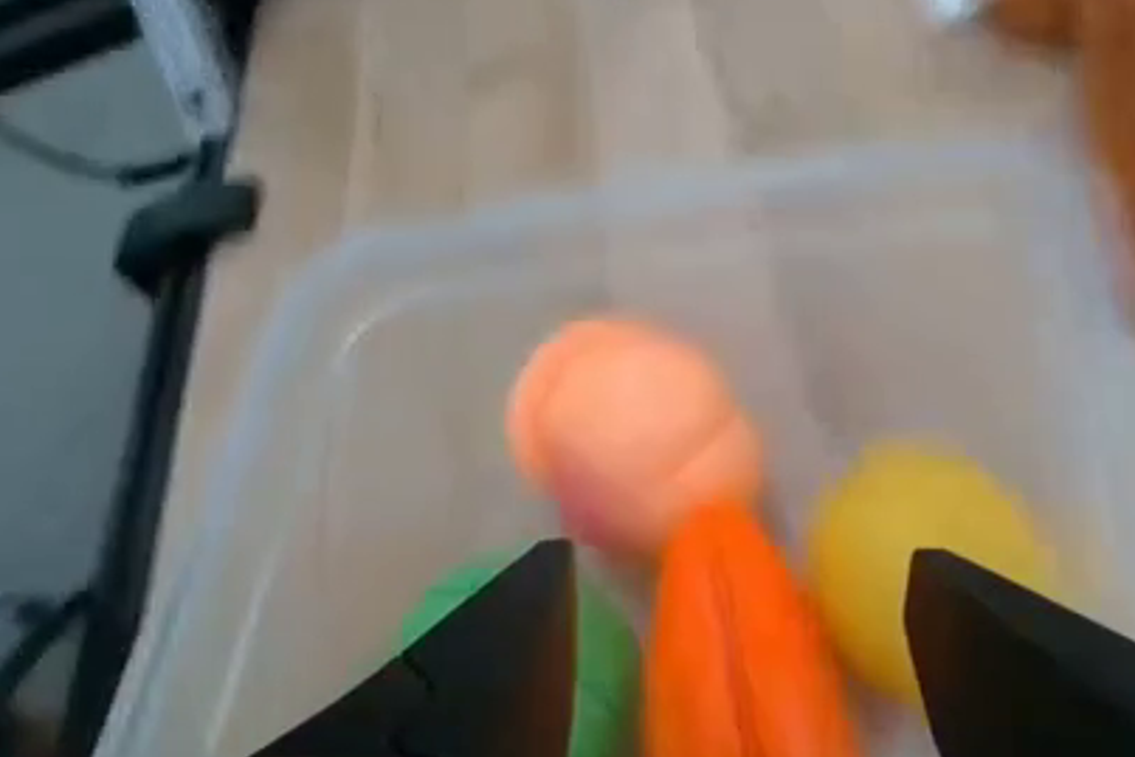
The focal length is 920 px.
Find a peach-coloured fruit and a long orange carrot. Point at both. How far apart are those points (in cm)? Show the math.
Peach-coloured fruit: pixel (623, 440), depth: about 18.4 cm
Long orange carrot: pixel (742, 688), depth: about 15.3 cm
Difference across the image: about 4.6 cm
Depth difference = 18.4 - 15.3 = 3.1 cm
Total distance = sqrt(difference across the image^2 + depth difference^2) = sqrt(4.6^2 + 3.1^2) = 5.5 cm
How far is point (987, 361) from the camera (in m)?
0.22
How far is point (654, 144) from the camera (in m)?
0.30
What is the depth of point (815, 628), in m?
0.16
